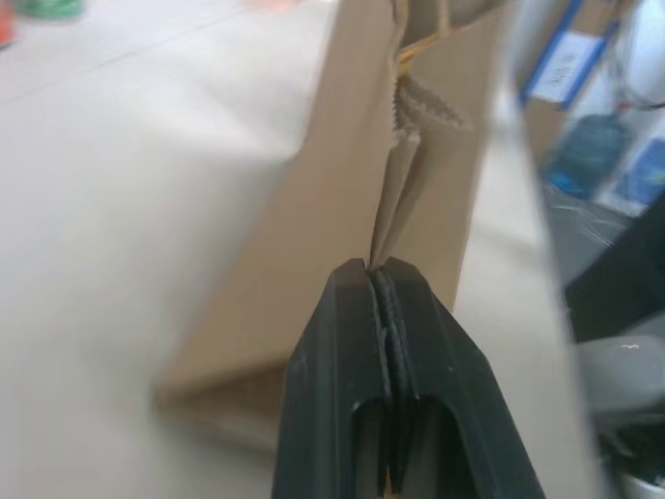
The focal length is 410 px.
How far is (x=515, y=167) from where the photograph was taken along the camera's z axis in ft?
1.224

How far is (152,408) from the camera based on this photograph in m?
0.147

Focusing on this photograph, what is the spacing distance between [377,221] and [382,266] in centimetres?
1.0

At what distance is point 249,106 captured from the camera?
0.342m

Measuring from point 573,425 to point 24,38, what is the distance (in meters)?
0.489

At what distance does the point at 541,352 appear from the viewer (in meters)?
0.214

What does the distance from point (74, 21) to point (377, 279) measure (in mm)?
480

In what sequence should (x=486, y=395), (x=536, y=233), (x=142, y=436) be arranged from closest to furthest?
(x=486, y=395) → (x=142, y=436) → (x=536, y=233)

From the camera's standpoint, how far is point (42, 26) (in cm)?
37.8

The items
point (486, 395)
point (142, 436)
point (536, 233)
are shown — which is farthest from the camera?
point (536, 233)

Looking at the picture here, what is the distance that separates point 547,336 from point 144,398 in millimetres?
201

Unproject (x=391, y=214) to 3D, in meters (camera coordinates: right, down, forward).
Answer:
(0.012, -0.008, 0.089)

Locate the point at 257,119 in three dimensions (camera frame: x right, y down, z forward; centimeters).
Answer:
(-6.1, -10.5, 32.9)

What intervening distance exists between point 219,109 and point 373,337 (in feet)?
1.015

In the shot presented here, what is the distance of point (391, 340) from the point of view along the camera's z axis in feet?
0.212

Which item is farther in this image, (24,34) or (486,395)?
(24,34)

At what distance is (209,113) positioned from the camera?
31.9 centimetres

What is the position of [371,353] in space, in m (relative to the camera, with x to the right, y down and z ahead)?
(0.006, 0.015, 0.061)

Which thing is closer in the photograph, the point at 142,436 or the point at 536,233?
the point at 142,436

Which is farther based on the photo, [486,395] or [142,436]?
[142,436]

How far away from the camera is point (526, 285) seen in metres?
0.252

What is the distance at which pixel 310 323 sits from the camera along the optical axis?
6.9 cm
